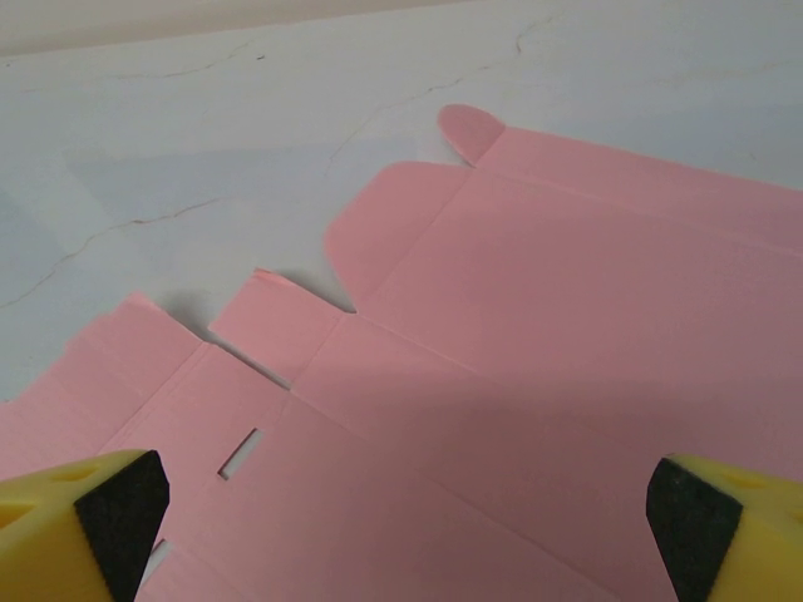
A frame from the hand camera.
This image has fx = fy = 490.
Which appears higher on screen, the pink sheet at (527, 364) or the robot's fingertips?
The pink sheet at (527, 364)
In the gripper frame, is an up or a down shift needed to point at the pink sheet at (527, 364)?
down
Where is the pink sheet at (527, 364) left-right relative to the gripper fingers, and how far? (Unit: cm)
4.4 right
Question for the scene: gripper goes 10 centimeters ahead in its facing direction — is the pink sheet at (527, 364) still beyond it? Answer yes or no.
No
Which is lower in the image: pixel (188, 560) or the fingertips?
Pixel (188, 560)
